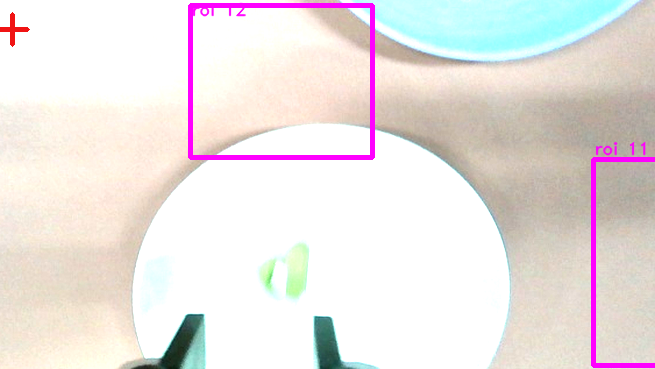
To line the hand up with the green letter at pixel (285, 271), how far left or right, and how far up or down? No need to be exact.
right 1 cm and up 0 cm
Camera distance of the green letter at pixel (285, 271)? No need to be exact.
25 cm
